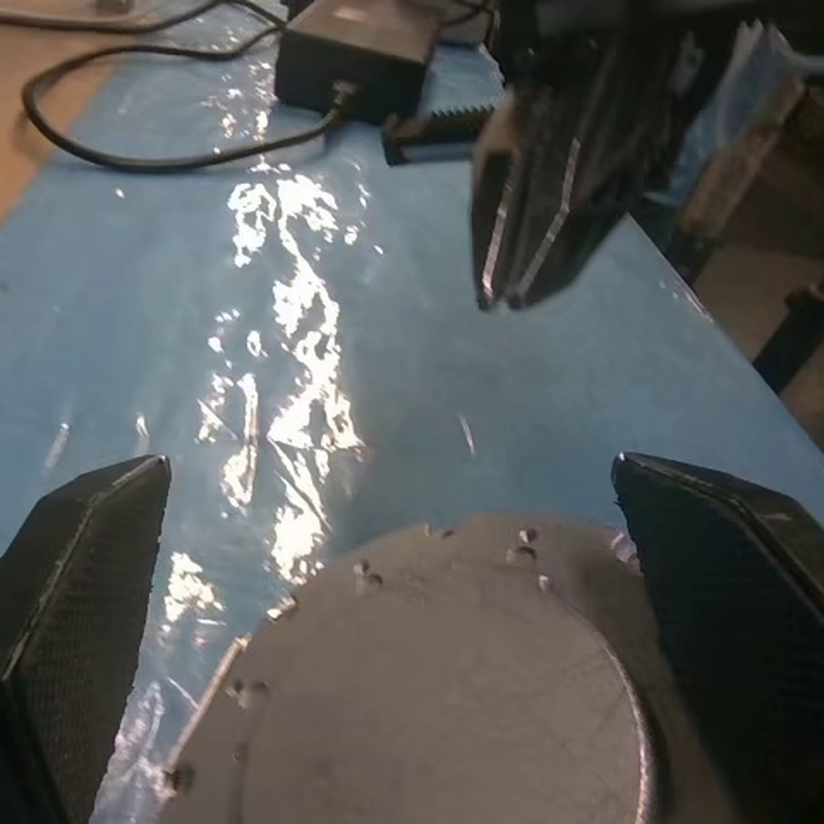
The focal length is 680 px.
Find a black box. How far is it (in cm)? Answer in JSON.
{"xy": [349, 60], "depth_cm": 40.4}
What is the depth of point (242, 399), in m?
0.233
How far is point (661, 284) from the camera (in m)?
0.329
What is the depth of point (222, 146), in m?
0.372
